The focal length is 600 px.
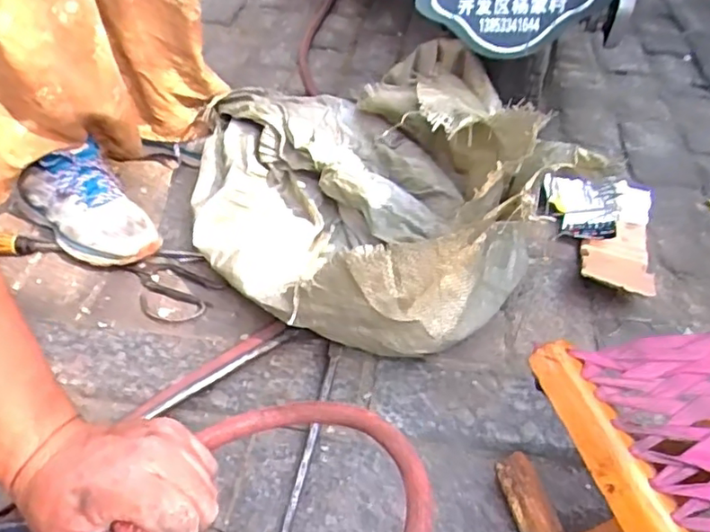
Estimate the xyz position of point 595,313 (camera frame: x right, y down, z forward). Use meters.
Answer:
(0.299, 0.059, 0.746)

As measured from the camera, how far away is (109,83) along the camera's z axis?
0.725 meters

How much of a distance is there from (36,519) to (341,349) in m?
0.359

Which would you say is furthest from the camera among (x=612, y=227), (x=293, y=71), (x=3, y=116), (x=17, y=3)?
(x=293, y=71)

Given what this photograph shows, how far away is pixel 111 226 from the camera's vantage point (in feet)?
2.517

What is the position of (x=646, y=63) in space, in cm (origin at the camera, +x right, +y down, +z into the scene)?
(65.3, -45.4, 134.4)

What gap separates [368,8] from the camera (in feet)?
5.183

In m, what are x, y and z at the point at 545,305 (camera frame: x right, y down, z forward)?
(0.239, 0.050, 0.751)

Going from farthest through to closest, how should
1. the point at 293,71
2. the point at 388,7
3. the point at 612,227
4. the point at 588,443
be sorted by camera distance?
the point at 388,7 → the point at 293,71 → the point at 612,227 → the point at 588,443

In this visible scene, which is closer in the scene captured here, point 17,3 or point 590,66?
point 17,3

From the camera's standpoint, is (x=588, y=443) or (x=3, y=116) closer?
(x=588, y=443)

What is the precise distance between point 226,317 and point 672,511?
513 millimetres

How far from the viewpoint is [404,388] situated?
0.644 m

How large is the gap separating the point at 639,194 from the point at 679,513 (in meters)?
0.621

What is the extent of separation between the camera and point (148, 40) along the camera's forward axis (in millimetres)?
816

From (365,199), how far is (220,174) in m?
0.229

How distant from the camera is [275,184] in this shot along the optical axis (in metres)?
0.853

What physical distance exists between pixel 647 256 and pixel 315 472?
53.3 centimetres

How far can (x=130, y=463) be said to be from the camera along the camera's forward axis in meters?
0.357

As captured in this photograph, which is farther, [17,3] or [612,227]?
[612,227]

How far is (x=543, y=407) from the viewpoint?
634 mm

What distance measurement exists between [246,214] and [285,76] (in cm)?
52.5

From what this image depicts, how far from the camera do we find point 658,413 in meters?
0.410
